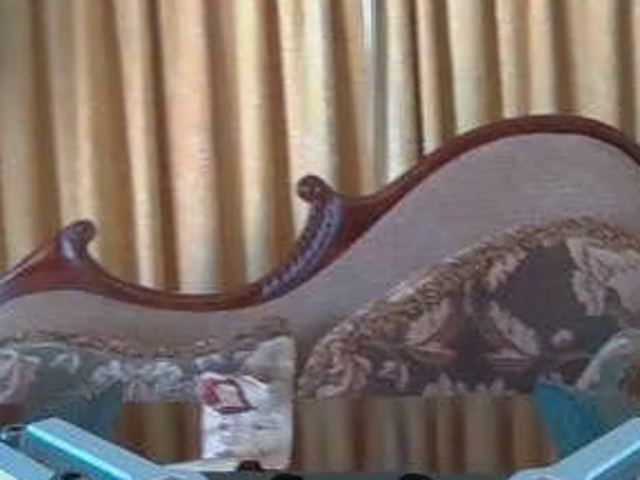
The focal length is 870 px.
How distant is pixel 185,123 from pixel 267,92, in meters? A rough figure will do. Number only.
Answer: 0.26
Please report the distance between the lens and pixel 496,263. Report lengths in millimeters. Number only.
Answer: 1707
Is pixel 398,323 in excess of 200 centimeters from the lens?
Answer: No
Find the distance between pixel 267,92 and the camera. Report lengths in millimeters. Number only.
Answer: 2503
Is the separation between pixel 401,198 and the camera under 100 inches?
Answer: Yes
